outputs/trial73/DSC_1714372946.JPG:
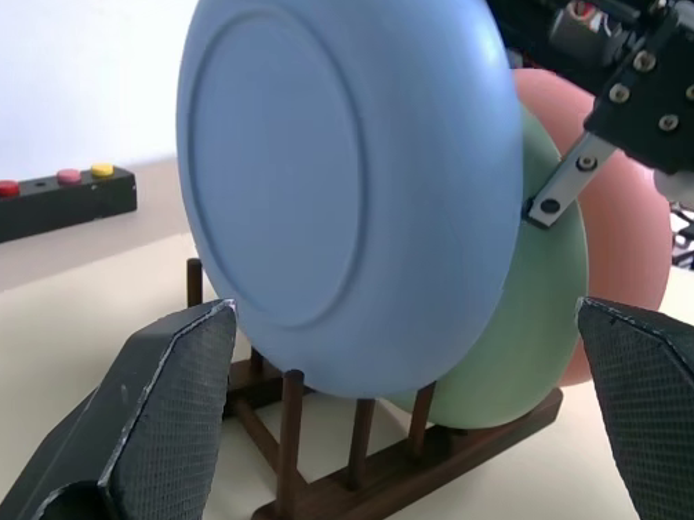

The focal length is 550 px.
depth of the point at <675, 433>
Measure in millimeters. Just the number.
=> 70
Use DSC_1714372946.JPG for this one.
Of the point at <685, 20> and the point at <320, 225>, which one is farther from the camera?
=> point at <320, 225>
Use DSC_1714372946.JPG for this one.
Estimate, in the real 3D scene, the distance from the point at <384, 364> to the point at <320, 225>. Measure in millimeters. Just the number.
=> 56
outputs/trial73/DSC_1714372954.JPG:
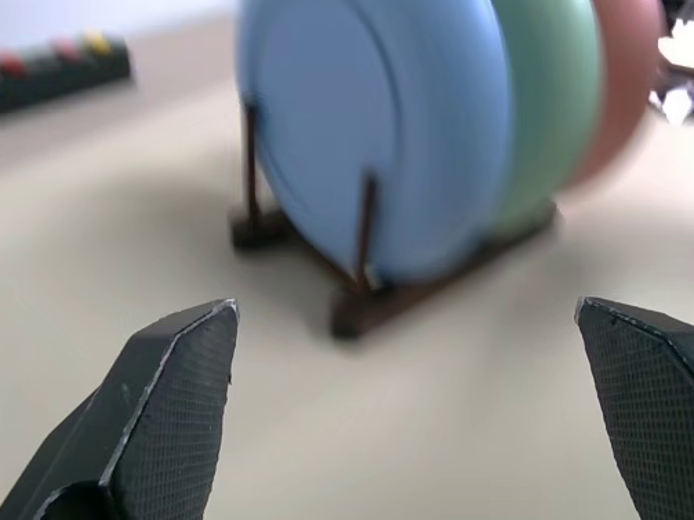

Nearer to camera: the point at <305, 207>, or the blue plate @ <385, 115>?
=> blue plate @ <385, 115>
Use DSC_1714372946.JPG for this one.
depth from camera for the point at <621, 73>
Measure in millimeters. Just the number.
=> 147
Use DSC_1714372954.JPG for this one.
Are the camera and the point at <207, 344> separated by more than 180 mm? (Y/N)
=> N
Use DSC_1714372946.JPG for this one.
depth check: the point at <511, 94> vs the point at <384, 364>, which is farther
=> point at <384, 364>
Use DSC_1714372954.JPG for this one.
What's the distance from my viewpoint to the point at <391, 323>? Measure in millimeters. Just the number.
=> 307
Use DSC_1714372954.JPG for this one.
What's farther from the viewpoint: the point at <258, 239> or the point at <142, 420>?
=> point at <258, 239>
